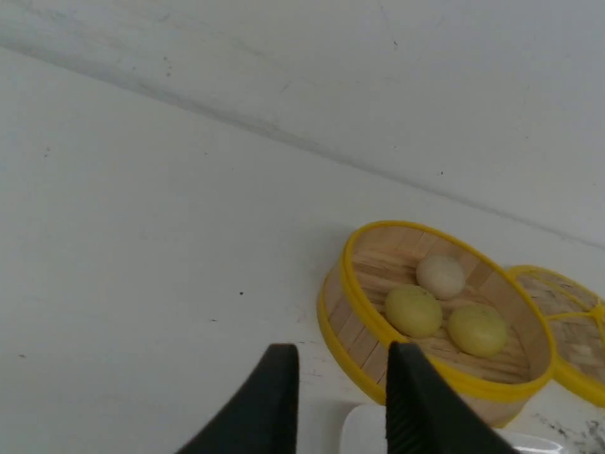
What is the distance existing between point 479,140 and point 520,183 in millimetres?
114

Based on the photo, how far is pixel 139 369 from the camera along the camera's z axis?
413 mm

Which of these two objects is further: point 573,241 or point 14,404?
point 573,241

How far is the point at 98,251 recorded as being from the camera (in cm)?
49.0

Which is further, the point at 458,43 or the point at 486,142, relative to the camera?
the point at 486,142

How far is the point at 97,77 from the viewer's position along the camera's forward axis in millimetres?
717

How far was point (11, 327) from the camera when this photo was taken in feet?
1.31

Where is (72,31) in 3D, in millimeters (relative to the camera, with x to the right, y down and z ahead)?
(-266, -226, 675)

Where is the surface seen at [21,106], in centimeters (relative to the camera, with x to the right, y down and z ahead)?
(-29.4, -12.6, 61.2)

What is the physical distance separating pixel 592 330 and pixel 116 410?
0.53 m

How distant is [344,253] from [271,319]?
0.09 m

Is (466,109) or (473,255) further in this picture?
(466,109)

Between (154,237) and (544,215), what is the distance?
0.65 metres

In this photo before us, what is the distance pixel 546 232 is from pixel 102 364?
0.74m

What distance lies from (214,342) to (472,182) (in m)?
0.54

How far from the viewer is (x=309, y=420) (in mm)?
432

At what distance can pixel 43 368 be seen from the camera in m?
0.39

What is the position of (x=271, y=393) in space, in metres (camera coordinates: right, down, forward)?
(-0.005, 0.027, 0.092)

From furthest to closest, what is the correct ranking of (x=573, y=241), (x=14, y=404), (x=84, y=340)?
1. (x=573, y=241)
2. (x=84, y=340)
3. (x=14, y=404)

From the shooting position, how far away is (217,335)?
466 mm

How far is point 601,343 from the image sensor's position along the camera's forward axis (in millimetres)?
636

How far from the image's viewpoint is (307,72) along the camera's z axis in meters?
0.73

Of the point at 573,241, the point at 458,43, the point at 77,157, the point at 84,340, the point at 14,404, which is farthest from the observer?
the point at 573,241
